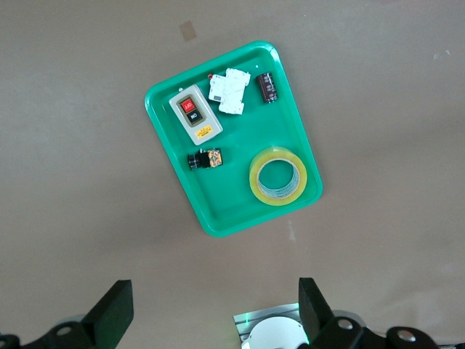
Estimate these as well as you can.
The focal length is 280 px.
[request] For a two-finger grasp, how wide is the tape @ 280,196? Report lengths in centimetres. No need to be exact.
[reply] 11 centimetres
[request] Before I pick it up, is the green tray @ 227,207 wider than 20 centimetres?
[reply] Yes
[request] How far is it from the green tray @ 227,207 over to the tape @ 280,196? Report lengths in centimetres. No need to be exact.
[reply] 12 centimetres
